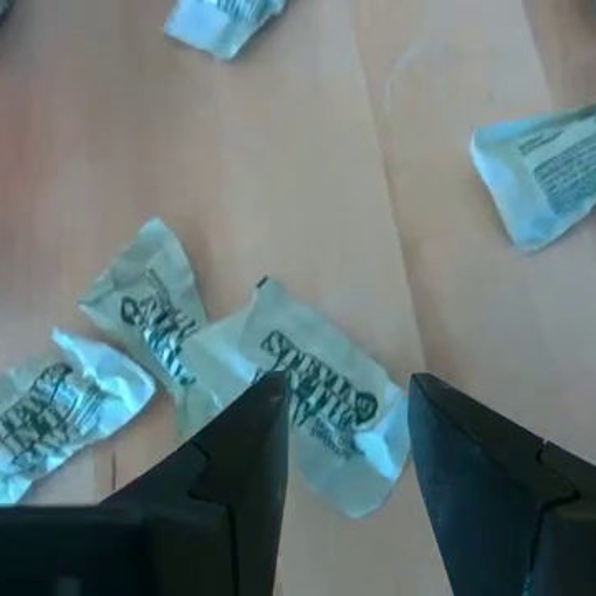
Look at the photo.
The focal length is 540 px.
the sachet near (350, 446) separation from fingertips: 2 cm
